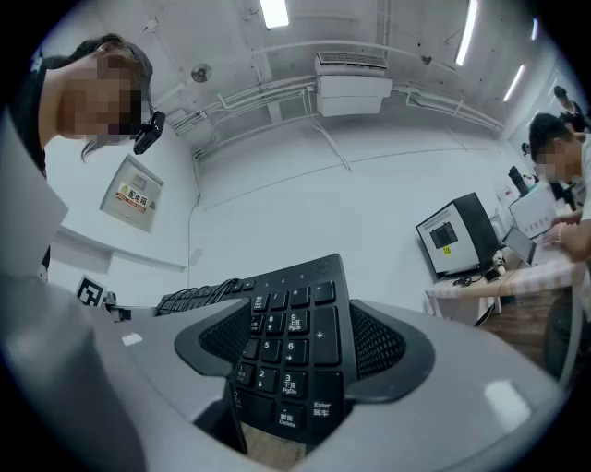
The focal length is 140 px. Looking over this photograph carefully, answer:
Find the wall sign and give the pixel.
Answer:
(135,194)

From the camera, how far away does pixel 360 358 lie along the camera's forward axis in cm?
6.4
